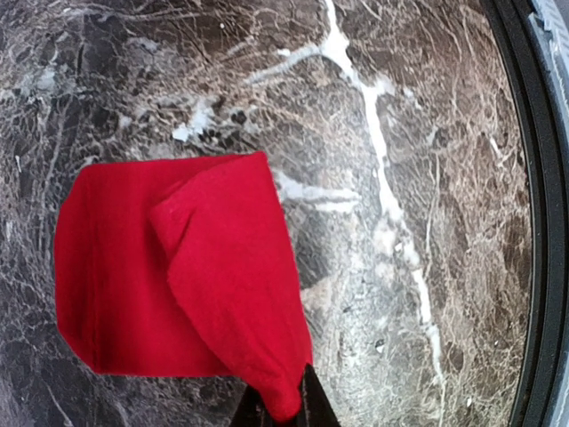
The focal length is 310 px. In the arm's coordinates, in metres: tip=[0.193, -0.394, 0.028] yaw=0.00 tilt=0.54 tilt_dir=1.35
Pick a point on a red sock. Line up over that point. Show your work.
Red sock: at (176, 276)
Going straight down, the gripper lands at: (283, 374)
Gap right in the image ~ -0.029 m
Gap up in the image ~ 0.035 m
Image right, in the arm's axes = (cos(yaw), sin(yaw)) = (cos(0.00), sin(0.00)) = (1.000, 0.000)
Image up, in the arm's axes = (-sin(yaw), cos(yaw)) = (0.000, 1.000)
Move = gap right * image right + gap up * image up = -0.029 * (1.000, 0.000) + 0.035 * (0.000, 1.000) = (-0.029, 0.035) m
Target = tip + move = (0.193, -0.394) + (-0.029, 0.035) = (0.164, -0.359) m
Distance to move = sqrt((-0.029)**2 + 0.035**2) = 0.045 m
Lined up already (within 0.02 m)? 0.045 >= 0.02, so no
